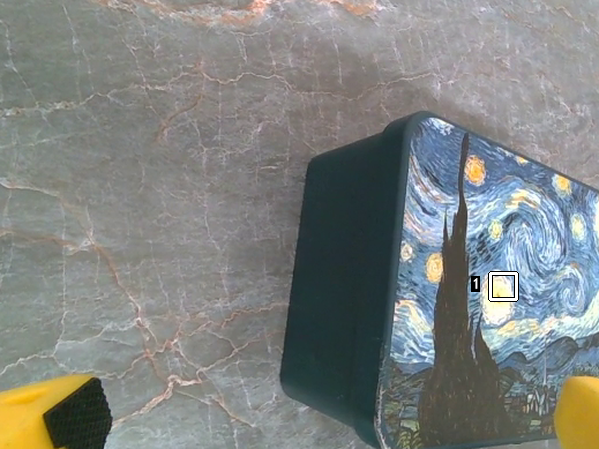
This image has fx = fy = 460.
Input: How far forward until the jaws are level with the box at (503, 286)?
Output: 9.7 cm
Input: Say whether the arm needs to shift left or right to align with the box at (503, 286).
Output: Right
